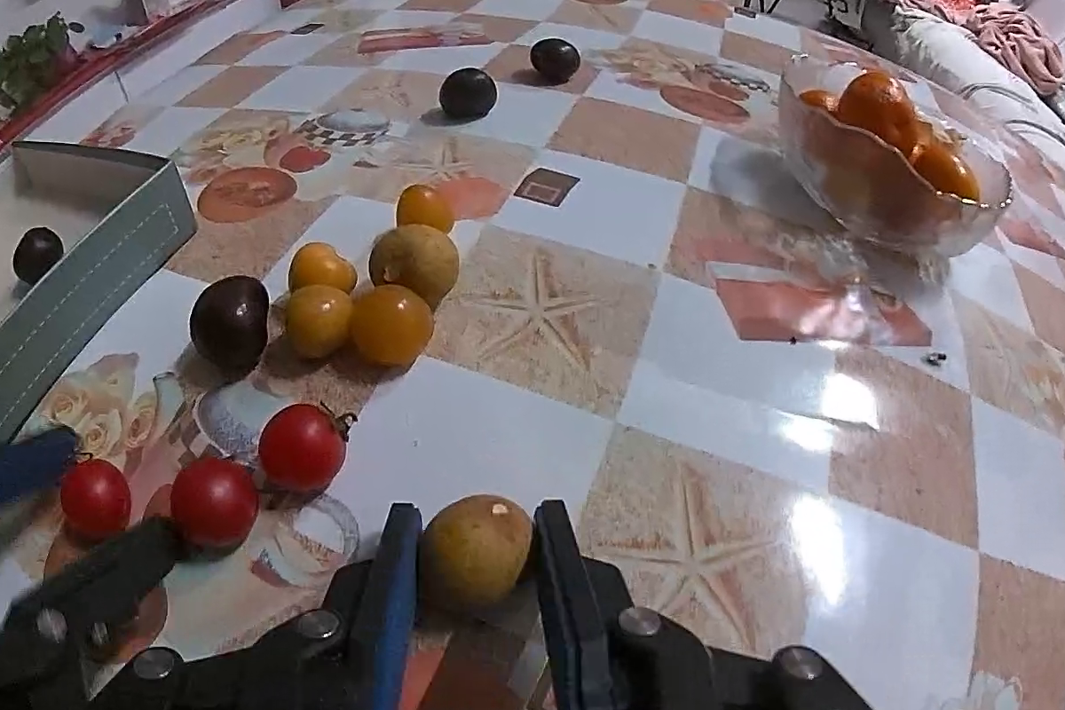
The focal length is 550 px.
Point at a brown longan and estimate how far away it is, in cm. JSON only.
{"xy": [475, 553], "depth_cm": 10.4}
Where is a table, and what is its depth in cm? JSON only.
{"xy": [797, 399], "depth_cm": 14.5}
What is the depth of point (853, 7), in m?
1.70
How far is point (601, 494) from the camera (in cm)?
13.4
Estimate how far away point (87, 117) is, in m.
1.31
